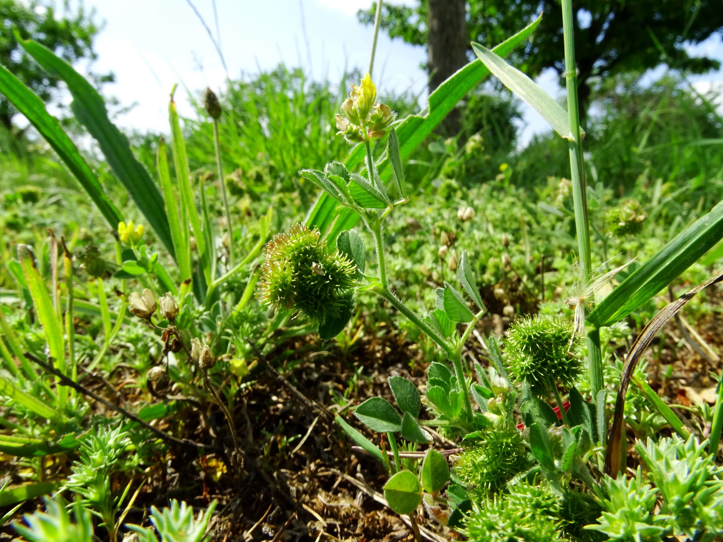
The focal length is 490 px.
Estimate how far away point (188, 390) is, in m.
0.104
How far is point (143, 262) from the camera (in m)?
0.104
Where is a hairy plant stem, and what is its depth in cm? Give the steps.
Pixel: (222, 186)
Opposite edges: (214, 118), (232, 266)
Apparent span = sqrt((232 - 214)^2 + (266 - 118)^2) = 149 px
Physical span: about 3.9 cm
Depth = focal length * physical span / apparent span = 490 * 3.9 / 149 = 12.8 cm
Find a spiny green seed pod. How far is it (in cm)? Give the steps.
Pixel: (306, 274)
Opposite edges: (267, 246), (347, 306)
Apparent span = sqrt((347 - 267)^2 + (306 - 246)^2) = 100 px
Physical span: about 1.4 cm
Depth = focal length * physical span / apparent span = 490 * 1.4 / 100 = 6.9 cm
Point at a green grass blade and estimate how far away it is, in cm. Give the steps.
Pixel: (415, 131)
Opposite edges: (309, 224), (541, 14)
Apparent span = sqrt((541 - 309)^2 + (224 - 14)^2) = 313 px
Physical span: about 6.6 cm
Depth = focal length * physical span / apparent span = 490 * 6.6 / 313 = 10.3 cm
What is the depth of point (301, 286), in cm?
6.9
